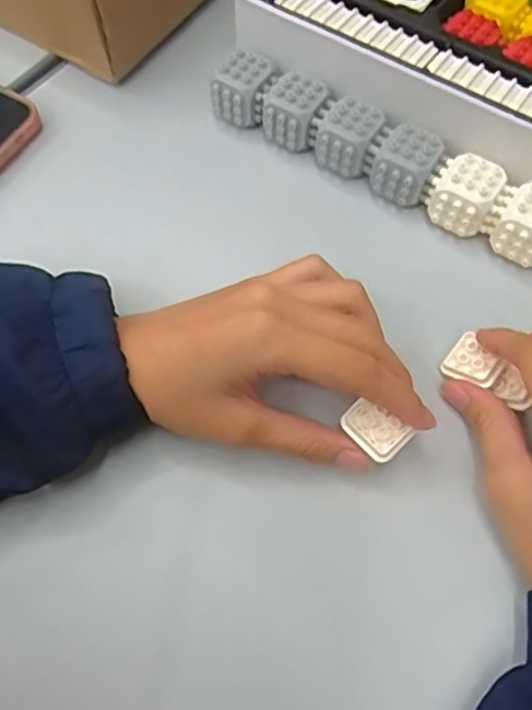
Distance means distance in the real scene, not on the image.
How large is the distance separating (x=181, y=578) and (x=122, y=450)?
0.067 m

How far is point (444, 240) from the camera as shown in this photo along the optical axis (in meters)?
0.359

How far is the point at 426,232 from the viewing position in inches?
14.20

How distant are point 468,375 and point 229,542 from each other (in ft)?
0.455

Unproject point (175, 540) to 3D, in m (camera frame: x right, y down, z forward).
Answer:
(-0.041, 0.084, 0.283)

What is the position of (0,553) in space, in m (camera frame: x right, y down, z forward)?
(-0.120, 0.090, 0.283)

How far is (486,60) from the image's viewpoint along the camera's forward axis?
13.68 inches

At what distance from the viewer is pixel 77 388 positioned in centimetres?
26.9

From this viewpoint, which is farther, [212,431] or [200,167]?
[200,167]

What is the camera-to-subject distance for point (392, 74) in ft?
1.125

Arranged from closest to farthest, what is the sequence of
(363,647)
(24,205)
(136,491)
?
(363,647), (136,491), (24,205)

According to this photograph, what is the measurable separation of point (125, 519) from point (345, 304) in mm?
142

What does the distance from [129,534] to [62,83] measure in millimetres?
297

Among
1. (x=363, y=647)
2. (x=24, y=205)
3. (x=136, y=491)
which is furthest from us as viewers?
(x=24, y=205)

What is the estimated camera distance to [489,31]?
1.210 feet

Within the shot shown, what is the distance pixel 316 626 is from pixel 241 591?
0.034m

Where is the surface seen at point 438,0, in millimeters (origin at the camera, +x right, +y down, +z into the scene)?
(103, -211, 373)

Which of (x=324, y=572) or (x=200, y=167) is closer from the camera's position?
(x=324, y=572)

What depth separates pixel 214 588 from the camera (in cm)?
27.4

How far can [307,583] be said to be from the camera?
10.73 inches

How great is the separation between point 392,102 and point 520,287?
124 millimetres

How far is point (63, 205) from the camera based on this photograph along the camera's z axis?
38.0cm

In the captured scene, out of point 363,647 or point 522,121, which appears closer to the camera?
point 363,647
